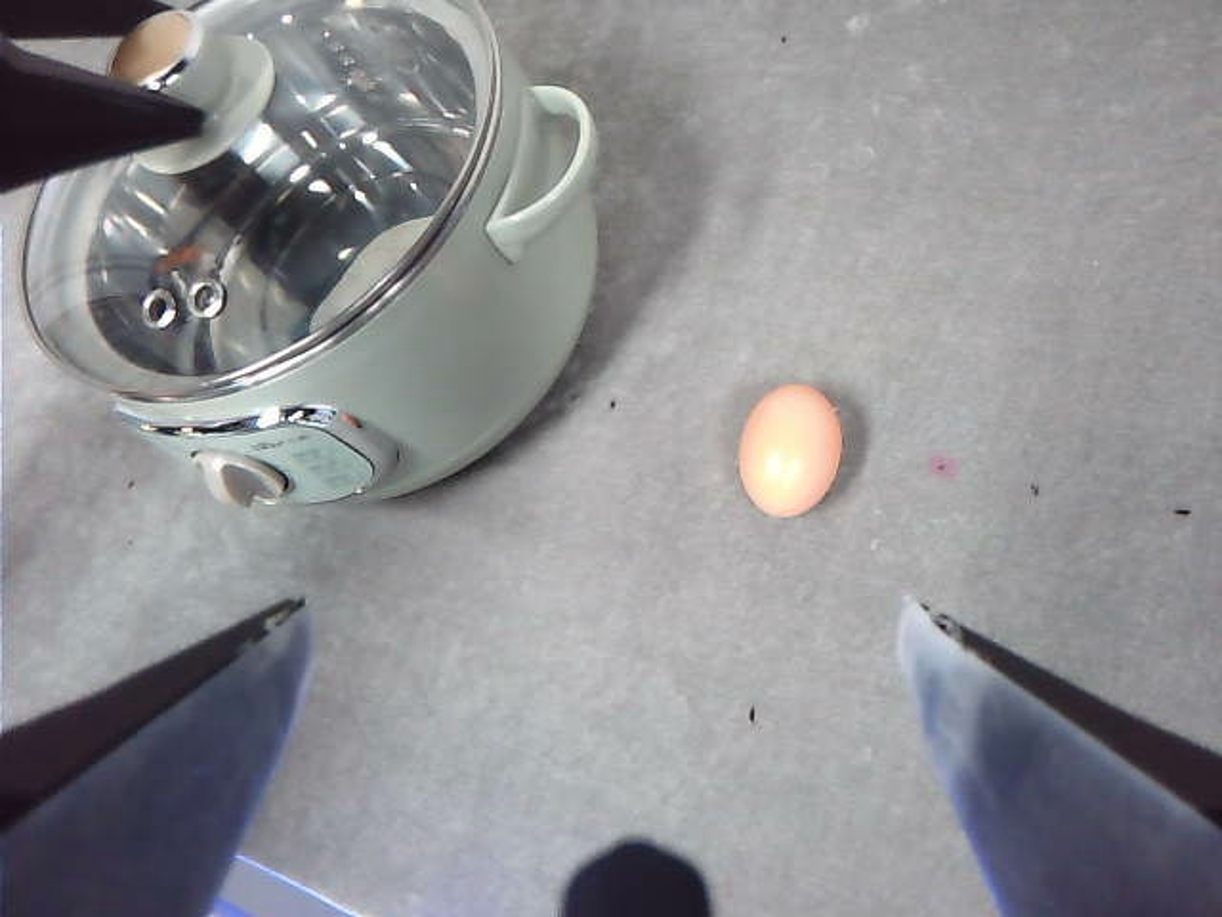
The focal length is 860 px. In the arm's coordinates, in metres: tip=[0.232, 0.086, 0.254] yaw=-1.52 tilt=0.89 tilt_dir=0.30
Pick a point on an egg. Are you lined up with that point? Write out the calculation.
Egg: pixel (787, 449)
Spot straight below the gripper: (796, 793)
Error right in the picture: about 0.012 m
Error up in the picture: about 0.129 m
Picture right, in the arm's axes = (cos(yaw), sin(yaw)) = (cos(-1.52), sin(-1.52)) = (0.051, -0.999)
Picture up, in the arm's axes = (-sin(yaw), cos(yaw)) = (0.999, 0.051)
Move = error right * picture right + error up * picture up = 0.012 * (0.051, -0.999) + 0.129 * (0.999, 0.051) = (0.129, -0.005) m
Target = tip + move = (0.232, 0.086) + (0.129, -0.005) = (0.361, 0.081) m
Length of the move = sqrt(0.129^2 + (-0.005)^2) = 0.129 m
Lined up (within 0.02 m)? 0.129 >= 0.02, so no
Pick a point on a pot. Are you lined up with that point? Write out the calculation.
Pot: pixel (478, 363)
Spot straight below the gripper: (796, 793)
Error right in the picture: about -0.113 m
Error up in the picture: about 0.167 m
Picture right, in the arm's axes = (cos(yaw), sin(yaw)) = (cos(-1.52), sin(-1.52)) = (0.051, -0.999)
Picture up, in the arm's axes = (-sin(yaw), cos(yaw)) = (0.999, 0.051)
Move = error right * picture right + error up * picture up = -0.113 * (0.051, -0.999) + 0.167 * (0.999, 0.051) = (0.161, 0.121) m
Target = tip + move = (0.232, 0.086) + (0.161, 0.121) = (0.393, 0.207) m
Length of the move = sqrt(0.161^2 + 0.121^2) = 0.201 m
Lined up (within 0.02 m)? 0.201 >= 0.02, so no
